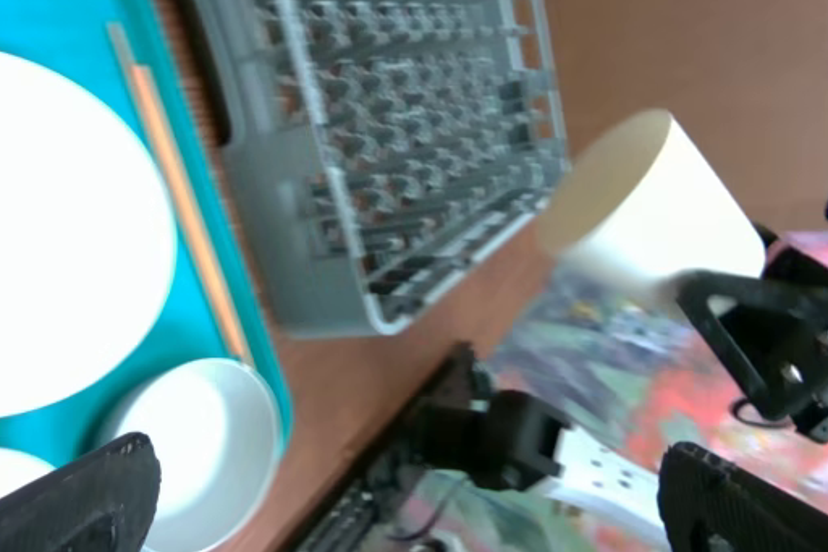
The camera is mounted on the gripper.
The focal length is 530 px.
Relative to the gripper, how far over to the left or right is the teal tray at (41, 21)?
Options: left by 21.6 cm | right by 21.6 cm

left by 21.6 cm

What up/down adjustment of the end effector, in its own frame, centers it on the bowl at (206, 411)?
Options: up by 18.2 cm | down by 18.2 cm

down by 18.2 cm

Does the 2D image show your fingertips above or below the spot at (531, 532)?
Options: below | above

above

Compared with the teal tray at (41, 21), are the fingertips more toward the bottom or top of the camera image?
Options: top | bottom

bottom

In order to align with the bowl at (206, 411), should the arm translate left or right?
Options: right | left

left

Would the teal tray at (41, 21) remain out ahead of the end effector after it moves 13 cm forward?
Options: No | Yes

Yes

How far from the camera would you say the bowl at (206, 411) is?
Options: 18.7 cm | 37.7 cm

37.7 cm

